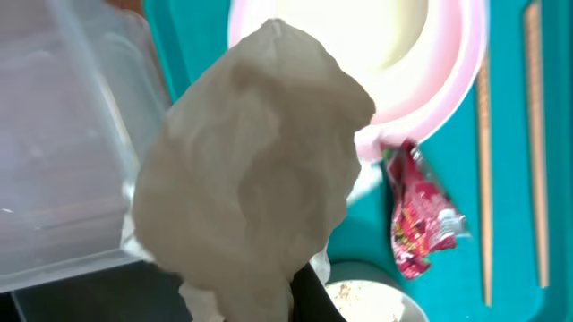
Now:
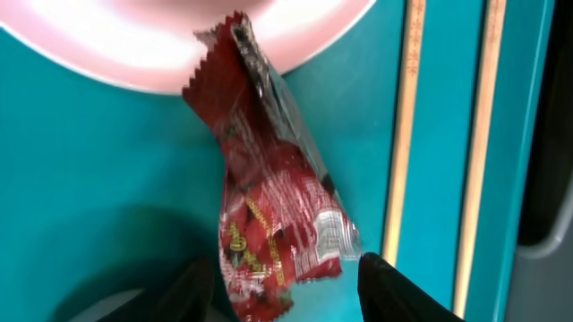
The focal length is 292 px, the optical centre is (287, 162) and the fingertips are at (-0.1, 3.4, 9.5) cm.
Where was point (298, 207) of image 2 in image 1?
[428, 210]
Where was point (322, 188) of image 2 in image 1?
[443, 199]
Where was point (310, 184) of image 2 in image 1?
[434, 197]
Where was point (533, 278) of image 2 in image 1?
out of view
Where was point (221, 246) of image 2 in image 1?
[392, 234]
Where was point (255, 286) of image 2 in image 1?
[408, 254]
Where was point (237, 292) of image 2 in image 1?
[399, 258]
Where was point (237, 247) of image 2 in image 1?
[399, 234]
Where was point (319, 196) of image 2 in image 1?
[439, 202]
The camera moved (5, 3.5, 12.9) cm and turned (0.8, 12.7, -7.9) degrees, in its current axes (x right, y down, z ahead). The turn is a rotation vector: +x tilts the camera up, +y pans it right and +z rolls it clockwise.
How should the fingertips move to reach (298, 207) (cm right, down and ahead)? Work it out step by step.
Match in image 1: (428, 210)
Lens distortion: small
Without the rotation = (428, 210) rotated by (-0.8, -12.7, 7.9) degrees = (348, 224)
Shift in x = 348 - 298 = 50 px
Pixels from centre = 348 - 287 = 61 px
Depth = (focal length * move right - pixels from centre * move ahead) / shift = (292 * 5 - 61 * 12.9) / 50 = (1460 - 786.9) / 50 = 673.1 / 50 = 13.5 cm
Right of the camera = (x - centre x) * depth / focal length = (298 - 287) * 13.5 / 292 = 0.5 cm
Down from the camera = (y - centre y) * depth / focal length = (207 - 162) * 13.5 / 292 = 2.1 cm
From the fingertips = (right, down, depth) - fingertips = (0.5, 2.1, 13.5) - (-0.1, 3.4, 9.5) = (0.6, -1.3, 4.0) cm
Between the fingers? no
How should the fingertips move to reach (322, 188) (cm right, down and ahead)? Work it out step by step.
Match in image 1: (443, 199)
Lens distortion: small
Without the rotation = (443, 199) rotated by (-0.8, -12.7, 7.9) degrees = (362, 215)
Shift in x = 362 - 322 = 40 px
Pixels from centre = 362 - 287 = 75 px
Depth = (focal length * move right - pixels from centre * move ahead) / shift = (292 * 5 - 75 * 12.9) / 40 = (1460 - 967.5) / 40 = 492.5 / 40 = 12.3 cm
Right of the camera = (x - centre x) * depth / focal length = (322 - 287) * 12.3 / 292 = 1.5 cm
Down from the camera = (y - centre y) * depth / focal length = (188 - 162) * 12.3 / 292 = 1.1 cm
From the fingertips = (right, down, depth) - fingertips = (1.5, 1.1, 12.3) - (-0.1, 3.4, 9.5) = (1.6, -2.3, 2.8) cm
Between the fingers? no
